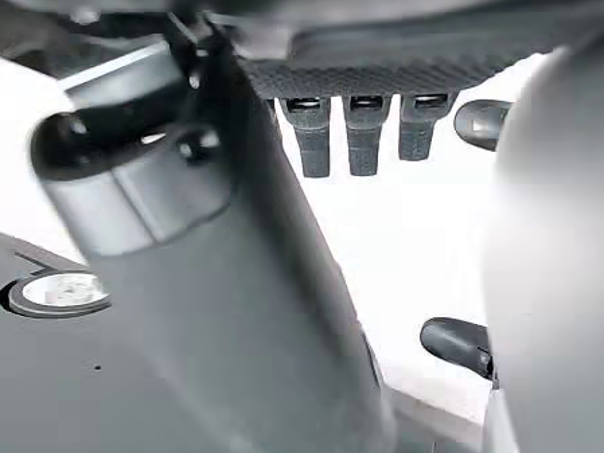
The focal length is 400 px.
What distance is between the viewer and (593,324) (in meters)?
0.078

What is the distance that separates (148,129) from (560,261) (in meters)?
0.083

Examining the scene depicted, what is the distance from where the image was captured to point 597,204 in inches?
3.10

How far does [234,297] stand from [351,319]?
1.01 inches

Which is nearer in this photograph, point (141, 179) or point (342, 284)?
point (141, 179)

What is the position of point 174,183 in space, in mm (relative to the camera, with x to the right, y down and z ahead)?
(-14, -5, 45)

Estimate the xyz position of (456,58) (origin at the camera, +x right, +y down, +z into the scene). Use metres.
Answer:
(0.023, -0.026, 0.060)

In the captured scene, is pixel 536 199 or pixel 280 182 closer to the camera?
pixel 280 182

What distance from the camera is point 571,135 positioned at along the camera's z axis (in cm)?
8.4

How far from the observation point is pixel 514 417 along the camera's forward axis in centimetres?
7.3

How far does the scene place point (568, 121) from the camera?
84 millimetres

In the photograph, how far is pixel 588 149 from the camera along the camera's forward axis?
0.080 m

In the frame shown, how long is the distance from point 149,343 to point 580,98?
9.5 cm

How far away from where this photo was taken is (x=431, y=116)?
140 millimetres

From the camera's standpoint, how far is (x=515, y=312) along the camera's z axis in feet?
0.239

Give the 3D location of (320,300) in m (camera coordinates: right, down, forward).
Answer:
(0.003, 0.011, 0.062)

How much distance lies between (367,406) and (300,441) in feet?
0.048

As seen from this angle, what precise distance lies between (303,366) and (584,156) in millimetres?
70

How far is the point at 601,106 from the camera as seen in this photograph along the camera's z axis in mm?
79

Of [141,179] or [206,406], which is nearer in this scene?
[141,179]

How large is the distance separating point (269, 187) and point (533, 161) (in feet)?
0.229
